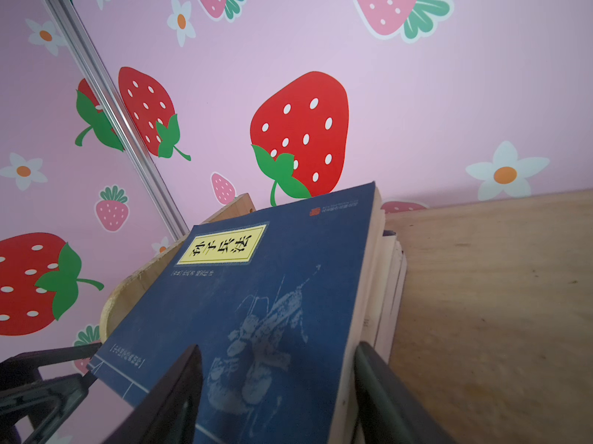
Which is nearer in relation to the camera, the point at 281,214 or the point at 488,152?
the point at 281,214

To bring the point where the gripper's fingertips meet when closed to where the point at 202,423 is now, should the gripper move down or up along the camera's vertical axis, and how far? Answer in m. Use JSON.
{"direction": "down", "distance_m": 0.025}

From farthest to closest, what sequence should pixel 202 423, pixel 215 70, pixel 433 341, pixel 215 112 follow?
pixel 215 112 > pixel 215 70 > pixel 433 341 > pixel 202 423

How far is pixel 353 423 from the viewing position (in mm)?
84

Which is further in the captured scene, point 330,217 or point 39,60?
point 39,60

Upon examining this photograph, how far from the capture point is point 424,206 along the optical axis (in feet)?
1.118

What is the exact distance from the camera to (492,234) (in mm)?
175

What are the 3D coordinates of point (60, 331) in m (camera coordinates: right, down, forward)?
(-0.456, 0.199, 0.449)

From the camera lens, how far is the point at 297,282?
12.2 cm

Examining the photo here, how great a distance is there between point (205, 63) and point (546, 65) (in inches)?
16.63

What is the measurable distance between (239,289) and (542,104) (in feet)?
1.022

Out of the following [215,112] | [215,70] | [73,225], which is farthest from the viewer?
[73,225]

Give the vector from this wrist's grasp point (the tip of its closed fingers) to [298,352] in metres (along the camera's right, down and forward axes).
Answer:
(0.009, -0.002, 0.002)

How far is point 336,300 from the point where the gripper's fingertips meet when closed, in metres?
0.032

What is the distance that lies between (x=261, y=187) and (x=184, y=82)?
226 mm

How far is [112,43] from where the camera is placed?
47.2cm

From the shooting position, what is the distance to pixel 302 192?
427 millimetres

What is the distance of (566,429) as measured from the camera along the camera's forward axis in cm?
8.7

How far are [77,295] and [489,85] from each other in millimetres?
718

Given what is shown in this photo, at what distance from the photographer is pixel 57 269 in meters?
0.451

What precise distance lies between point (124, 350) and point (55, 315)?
1.493 feet

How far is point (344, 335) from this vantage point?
92 mm

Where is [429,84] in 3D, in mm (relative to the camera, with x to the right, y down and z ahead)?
(141, -139, 277)

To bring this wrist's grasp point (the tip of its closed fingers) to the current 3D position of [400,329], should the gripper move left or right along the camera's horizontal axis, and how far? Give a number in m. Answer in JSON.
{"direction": "right", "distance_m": 0.063}

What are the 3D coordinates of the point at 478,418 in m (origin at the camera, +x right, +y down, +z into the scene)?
(0.065, 0.067, 0.096)

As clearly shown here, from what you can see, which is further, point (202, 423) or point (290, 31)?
point (290, 31)

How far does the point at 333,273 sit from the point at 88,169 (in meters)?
0.617
